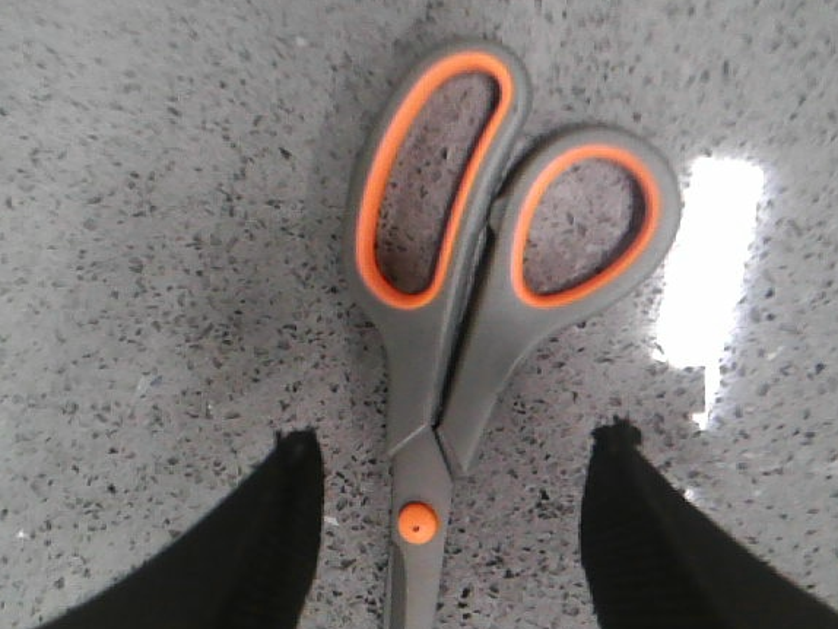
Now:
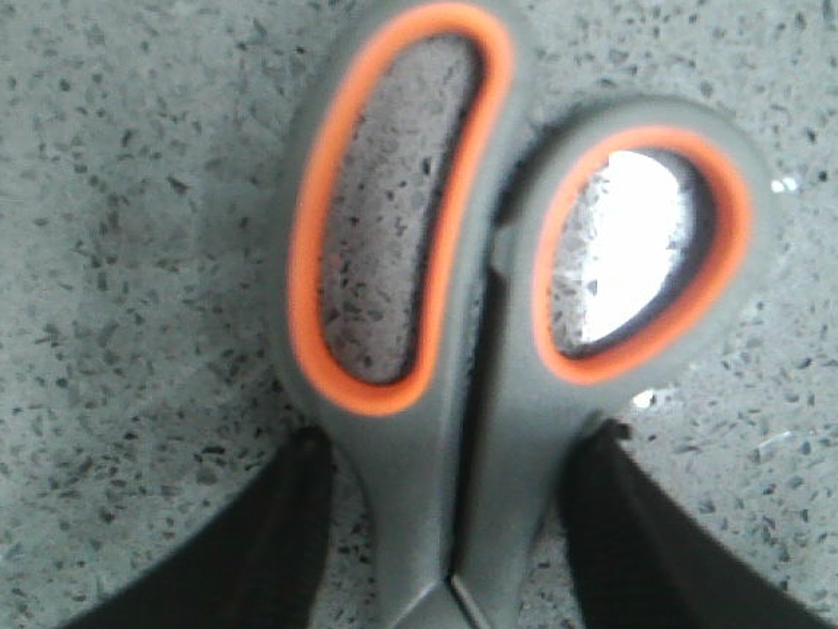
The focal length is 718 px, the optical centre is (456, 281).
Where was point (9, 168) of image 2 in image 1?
[182, 133]
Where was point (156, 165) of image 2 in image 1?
[273, 139]
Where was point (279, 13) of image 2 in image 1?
[360, 49]
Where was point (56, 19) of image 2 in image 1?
[222, 43]
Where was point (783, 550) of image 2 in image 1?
[668, 439]
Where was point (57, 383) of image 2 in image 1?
[197, 273]
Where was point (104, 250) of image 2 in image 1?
[235, 191]
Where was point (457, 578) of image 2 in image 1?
[440, 429]
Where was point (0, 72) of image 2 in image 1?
[184, 73]
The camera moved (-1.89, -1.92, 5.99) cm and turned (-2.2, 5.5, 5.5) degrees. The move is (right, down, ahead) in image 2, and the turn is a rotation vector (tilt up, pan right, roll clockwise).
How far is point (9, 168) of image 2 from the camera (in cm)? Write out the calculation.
In image 1: (182, 133)
Lens distortion: small
With the camera's turn undone = (182, 133) rotated by (2.2, -5.5, -5.5) degrees = (82, 129)
Shift in x = 82 - 9 = 73 px
Pixels from centre = 82 - 456 = -374 px
Depth = (focal length · move right - pixels from centre · move ahead) / shift = (718 · (-1.89) - (-374) · 5.99) / 73 = (-1357.02 - (-2240.26)) / 73 = 883.24 / 73 = 12.1 cm
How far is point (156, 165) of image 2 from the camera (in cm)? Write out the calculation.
In image 1: (273, 139)
Lens distortion: small
With the camera's turn undone = (273, 139) rotated by (2.2, -5.5, -5.5) degrees = (181, 128)
Shift in y = 128 - 165 = -37 px
Pixels from centre = 128 - 281 = -153 px
Depth = (focal length · move down - pixels from centre · move ahead) / shift = (718 · (-1.92) - (-153) · 5.99) / (-37) = (-1378.56 - (-916.47)) / (-37) = -462.09 / (-37) = 12.5 cm
